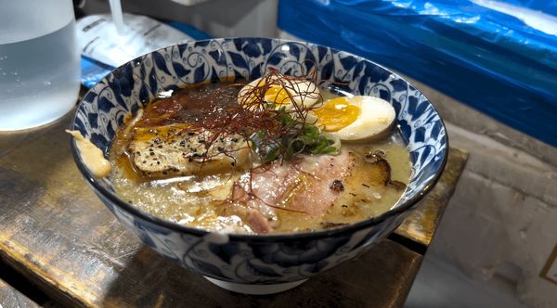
Judging from the image, the bowl foot is about 2.2 in long.
The soft-boiled egg half located at (282, 93) and the bowl foot differ in depth, and the closer of them is the bowl foot.
